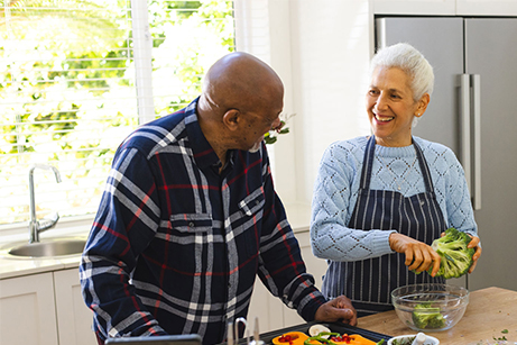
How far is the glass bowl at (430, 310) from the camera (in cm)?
186.9
